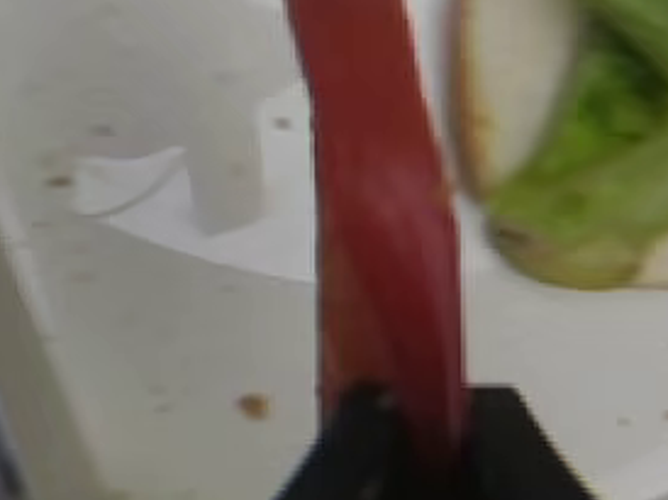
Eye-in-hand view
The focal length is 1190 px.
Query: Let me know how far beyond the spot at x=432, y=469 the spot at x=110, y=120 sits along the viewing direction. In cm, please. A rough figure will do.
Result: 11
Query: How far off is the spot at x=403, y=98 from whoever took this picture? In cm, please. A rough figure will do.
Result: 11
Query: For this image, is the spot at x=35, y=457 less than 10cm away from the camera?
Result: no
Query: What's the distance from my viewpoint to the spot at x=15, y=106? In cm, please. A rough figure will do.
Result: 22
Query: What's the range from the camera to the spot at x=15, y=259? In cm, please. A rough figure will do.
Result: 23
